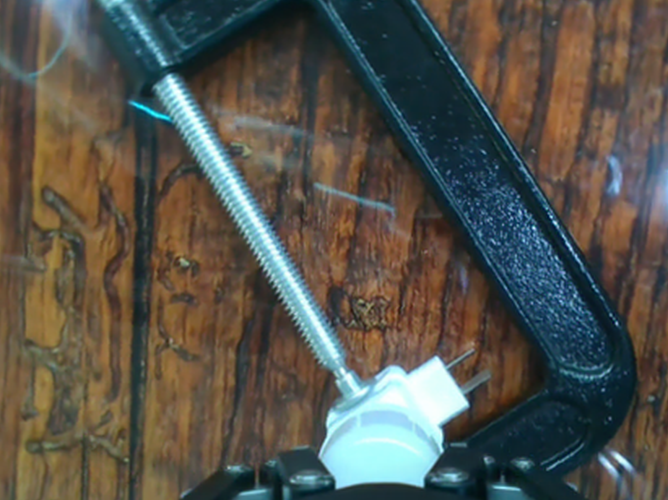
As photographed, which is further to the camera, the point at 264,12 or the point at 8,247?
the point at 8,247

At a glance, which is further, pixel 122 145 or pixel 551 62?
pixel 122 145

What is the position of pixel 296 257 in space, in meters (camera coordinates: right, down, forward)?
(-0.018, 0.004, 0.365)

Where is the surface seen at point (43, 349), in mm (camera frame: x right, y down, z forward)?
(-144, 50, 381)

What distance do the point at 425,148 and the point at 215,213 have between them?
10.8cm

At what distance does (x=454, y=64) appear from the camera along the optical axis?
0.340m

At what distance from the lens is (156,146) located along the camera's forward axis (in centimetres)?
37.0

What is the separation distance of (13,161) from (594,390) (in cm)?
30.2

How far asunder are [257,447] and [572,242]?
18.4 cm

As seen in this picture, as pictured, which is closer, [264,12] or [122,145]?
[264,12]

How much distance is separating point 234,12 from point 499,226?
0.159 meters

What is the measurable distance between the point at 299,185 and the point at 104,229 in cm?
9.9

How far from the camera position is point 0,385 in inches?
15.12

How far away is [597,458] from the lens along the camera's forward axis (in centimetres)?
34.9

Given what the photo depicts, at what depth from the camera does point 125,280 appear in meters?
0.374

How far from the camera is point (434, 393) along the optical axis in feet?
1.124

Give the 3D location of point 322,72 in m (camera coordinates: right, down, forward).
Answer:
(-0.005, -0.087, 0.359)

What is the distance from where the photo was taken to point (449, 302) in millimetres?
357

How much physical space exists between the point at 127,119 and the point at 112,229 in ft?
0.180

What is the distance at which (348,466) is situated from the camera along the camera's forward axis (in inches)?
8.84

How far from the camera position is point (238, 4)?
0.349 metres
